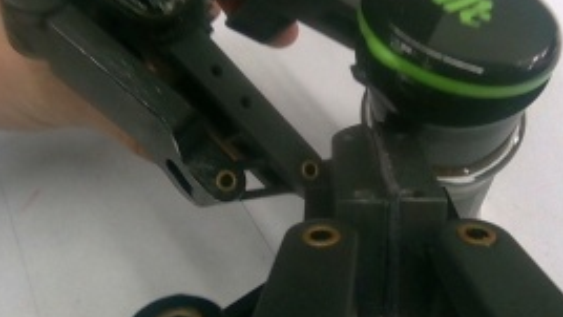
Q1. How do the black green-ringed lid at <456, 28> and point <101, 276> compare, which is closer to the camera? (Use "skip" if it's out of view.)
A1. The black green-ringed lid at <456, 28>

